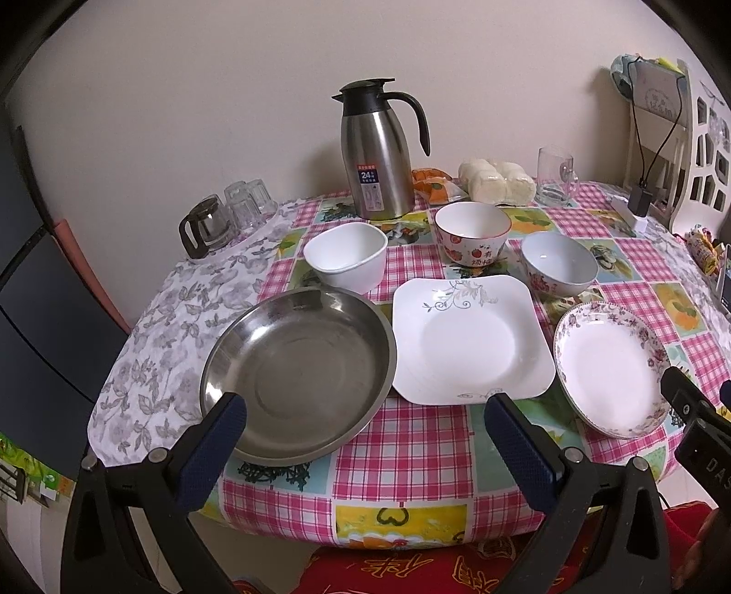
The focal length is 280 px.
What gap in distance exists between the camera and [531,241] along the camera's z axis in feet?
1.108

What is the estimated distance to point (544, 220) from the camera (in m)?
0.447

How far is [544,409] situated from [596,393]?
2.71 inches

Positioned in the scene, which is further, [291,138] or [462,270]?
[291,138]

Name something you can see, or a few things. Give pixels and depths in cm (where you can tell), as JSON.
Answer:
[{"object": "white square plate", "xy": [471, 341], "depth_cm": 29.5}, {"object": "glass mug", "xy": [556, 176]}, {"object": "floral-rimmed round plate", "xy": [611, 369]}, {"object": "red-patterned bowl", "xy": [473, 233]}, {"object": "steel thermos jug", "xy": [379, 151], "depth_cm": 45.2}, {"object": "steel round pan", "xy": [299, 373], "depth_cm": 31.4}]

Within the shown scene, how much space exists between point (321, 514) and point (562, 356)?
0.289m

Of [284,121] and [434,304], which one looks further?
[284,121]

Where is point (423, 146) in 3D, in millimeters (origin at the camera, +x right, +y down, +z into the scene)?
(104, -274, 452)

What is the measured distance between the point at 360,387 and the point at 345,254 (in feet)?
0.735

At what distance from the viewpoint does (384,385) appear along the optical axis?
24.8 cm

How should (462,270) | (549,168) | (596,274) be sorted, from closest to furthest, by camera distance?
(596,274) → (462,270) → (549,168)

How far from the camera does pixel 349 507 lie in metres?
0.194

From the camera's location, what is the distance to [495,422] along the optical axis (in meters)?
0.094

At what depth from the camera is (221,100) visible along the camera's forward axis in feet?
1.761

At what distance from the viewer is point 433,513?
0.583 ft

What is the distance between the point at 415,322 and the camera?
32.3 centimetres

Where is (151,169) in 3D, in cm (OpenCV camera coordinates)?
(-68.9, -42.7, 64.6)

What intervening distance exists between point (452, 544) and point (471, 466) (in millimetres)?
78
